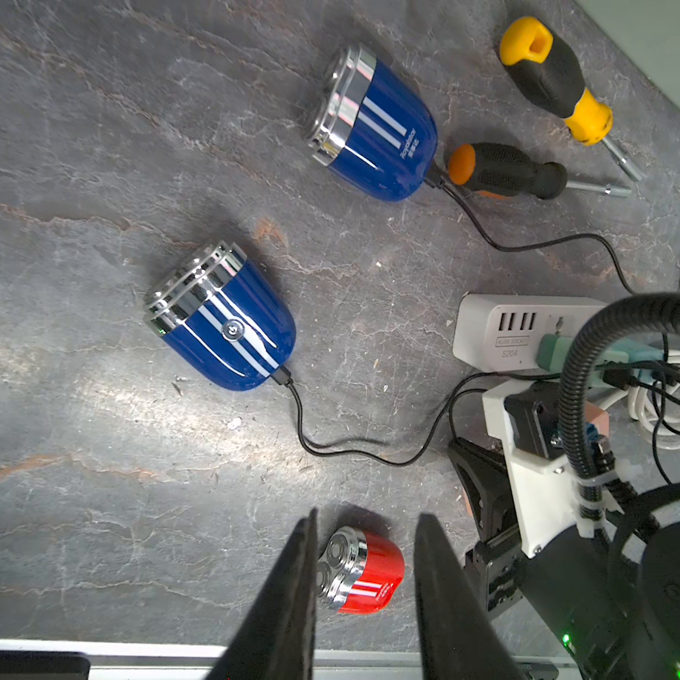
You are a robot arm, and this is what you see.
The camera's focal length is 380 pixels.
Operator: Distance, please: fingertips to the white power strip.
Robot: about 21.0 centimetres
